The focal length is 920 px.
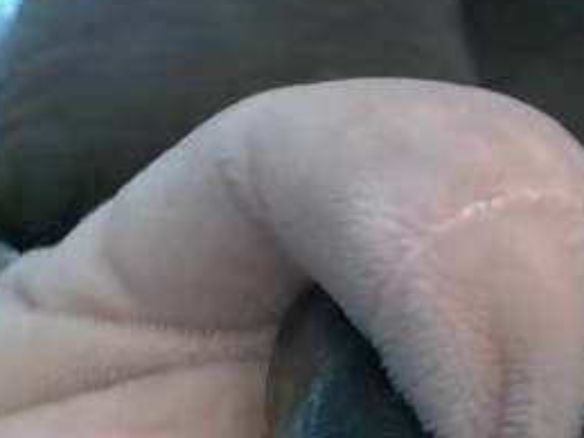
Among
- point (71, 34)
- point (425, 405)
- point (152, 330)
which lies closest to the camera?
point (425, 405)

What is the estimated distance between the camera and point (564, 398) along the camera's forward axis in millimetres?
61

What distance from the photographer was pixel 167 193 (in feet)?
0.349

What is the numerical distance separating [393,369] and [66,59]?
0.408 m

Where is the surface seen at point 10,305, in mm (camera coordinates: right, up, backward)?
(-36, -11, -122)

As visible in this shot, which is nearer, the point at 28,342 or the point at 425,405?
the point at 425,405

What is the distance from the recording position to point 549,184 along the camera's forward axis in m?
0.072

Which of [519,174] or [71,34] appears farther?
[71,34]

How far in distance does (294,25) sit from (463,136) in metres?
0.406

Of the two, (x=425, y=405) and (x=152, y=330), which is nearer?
(x=425, y=405)

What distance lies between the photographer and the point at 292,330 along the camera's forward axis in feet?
0.306

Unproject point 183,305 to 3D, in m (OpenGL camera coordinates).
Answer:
(-0.013, -0.010, -0.110)

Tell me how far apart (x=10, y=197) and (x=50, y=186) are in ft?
0.072

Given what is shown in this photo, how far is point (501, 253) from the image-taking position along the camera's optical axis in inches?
2.59

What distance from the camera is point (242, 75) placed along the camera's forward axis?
0.438m

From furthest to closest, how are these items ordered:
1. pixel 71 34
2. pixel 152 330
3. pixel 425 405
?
1. pixel 71 34
2. pixel 152 330
3. pixel 425 405

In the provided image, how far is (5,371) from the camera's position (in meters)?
0.115

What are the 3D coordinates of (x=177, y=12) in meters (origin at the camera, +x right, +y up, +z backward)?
(-0.056, 0.102, -0.463)

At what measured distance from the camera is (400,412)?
6.3 centimetres

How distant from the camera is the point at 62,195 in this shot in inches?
16.69
